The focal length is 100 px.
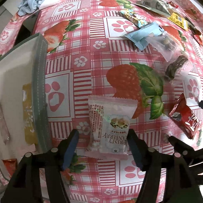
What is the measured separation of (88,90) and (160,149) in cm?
14.0

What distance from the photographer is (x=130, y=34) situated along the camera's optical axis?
12.0cm

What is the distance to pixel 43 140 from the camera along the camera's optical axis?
99mm

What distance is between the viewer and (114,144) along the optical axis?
102 mm

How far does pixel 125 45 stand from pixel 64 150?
0.159m

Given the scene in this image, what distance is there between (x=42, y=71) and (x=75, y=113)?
0.083 m

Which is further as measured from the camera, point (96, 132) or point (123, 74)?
point (123, 74)

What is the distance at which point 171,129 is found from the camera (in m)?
0.116

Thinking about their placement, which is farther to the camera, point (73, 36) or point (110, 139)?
point (73, 36)

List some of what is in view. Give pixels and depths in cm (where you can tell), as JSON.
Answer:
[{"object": "clear nut packet", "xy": [165, 44]}, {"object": "yellow packet", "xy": [28, 112], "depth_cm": 10.7}, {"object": "blue packet", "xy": [142, 34], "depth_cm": 11.6}, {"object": "white cranberry snack packet", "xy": [109, 128], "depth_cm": 10.2}, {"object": "grey-walled box", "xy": [40, 93], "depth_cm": 11.2}]

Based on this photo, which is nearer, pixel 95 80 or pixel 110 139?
pixel 110 139

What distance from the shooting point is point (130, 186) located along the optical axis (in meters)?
0.110

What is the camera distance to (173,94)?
0.120m

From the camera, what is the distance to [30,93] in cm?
11.3

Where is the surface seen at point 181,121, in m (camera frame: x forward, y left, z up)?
(0.106, -0.120, -0.028)

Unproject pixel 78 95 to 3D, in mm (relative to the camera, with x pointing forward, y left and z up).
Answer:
(125, 30, 8)

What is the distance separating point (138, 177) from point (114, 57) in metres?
0.191

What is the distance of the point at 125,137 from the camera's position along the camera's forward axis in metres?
0.100
